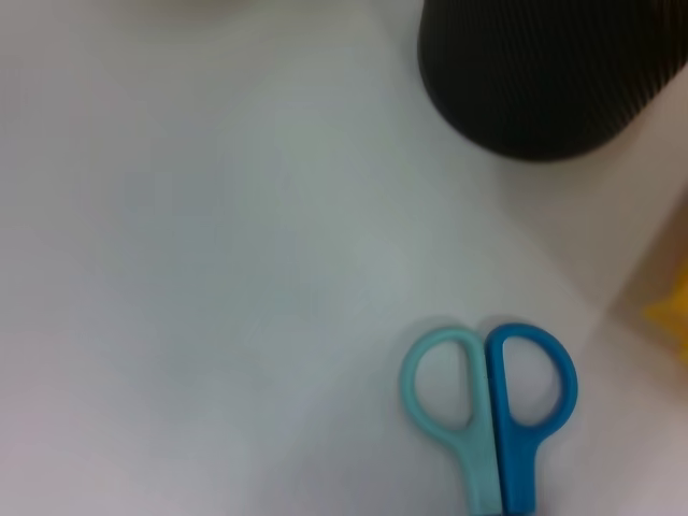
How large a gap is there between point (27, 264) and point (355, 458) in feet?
0.388

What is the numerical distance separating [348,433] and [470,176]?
0.090m

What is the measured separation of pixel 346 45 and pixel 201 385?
121 millimetres

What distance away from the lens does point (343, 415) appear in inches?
7.73

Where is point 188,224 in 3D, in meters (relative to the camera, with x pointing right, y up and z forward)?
(-0.052, 0.011, 0.209)

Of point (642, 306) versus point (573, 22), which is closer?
point (573, 22)

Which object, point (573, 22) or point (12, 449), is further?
point (12, 449)

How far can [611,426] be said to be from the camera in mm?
195

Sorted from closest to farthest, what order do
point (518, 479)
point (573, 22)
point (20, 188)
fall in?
1. point (573, 22)
2. point (518, 479)
3. point (20, 188)

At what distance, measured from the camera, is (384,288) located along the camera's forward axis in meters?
0.204

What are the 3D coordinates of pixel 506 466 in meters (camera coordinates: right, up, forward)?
(0.045, -0.060, 0.189)

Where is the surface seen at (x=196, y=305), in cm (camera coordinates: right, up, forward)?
(-4.8, -1.4, 20.3)

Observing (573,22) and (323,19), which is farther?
(323,19)

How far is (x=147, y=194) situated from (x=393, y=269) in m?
0.083

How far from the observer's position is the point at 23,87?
0.219 metres

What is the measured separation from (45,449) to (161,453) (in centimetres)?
3.4

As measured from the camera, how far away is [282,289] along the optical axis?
0.204 m

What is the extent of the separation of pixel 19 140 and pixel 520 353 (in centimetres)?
17.4

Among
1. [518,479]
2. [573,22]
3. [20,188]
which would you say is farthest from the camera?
[20,188]

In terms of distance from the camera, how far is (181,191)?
211mm

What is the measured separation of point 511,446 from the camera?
191 millimetres

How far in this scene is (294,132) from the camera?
0.215 metres

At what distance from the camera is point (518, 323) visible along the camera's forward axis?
20.1 centimetres
